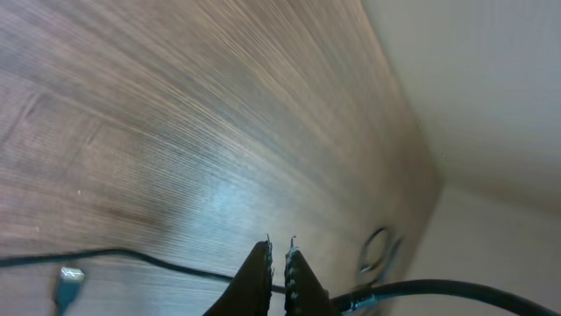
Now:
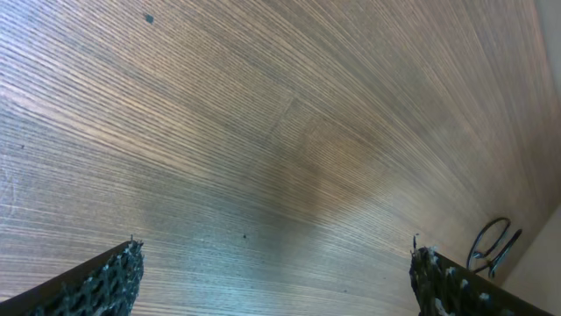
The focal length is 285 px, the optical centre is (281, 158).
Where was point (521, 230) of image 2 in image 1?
[402, 237]
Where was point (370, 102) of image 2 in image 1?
[183, 104]
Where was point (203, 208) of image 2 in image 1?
out of view
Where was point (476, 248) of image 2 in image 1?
[363, 261]
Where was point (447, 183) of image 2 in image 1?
[314, 197]
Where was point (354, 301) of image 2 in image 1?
out of view
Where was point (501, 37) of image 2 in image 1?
[342, 45]
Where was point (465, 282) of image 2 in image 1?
on the gripper
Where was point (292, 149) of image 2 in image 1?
[56, 165]
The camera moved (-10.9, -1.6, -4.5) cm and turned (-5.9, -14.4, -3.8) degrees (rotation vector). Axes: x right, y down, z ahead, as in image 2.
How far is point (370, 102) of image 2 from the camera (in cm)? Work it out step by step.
Match in image 1: (183, 104)
Lens distortion: small
With the camera's turn undone = (183, 104) rotated by (5.9, 14.4, 3.8) degrees = (261, 72)
Shift in x = 261 - 370 = -109 px
Pixels from centre = 261 - 281 = -20 px
Depth = (focal length * move right - pixels from centre * move ahead) / shift = (285 * (-10.9) - (-20) * (-4.5)) / (-109) = (-3106.5 - 90) / (-109) = -3196.5 / (-109) = 29.3 cm
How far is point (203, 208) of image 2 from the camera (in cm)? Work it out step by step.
Match in image 1: out of view, so can't triangulate
Depth by eye ~ 24.3 cm
